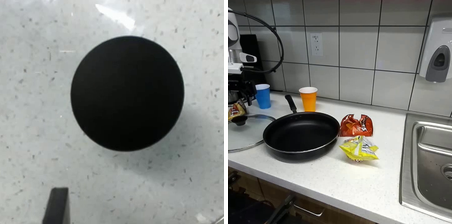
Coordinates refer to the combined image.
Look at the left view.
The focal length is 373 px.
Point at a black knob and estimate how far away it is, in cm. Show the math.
Location: (126, 94)
Edges: (127, 35), (127, 151)
Size in the image = 151 − 35 = 116 px
Actual size ≈ 5.6 cm
Distance from the camera = focal length × actual size ÷ size in the image = 373 × 5.6 ÷ 116 = 18.0 cm
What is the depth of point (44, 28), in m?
0.242
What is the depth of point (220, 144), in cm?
27.1
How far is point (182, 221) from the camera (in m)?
0.284
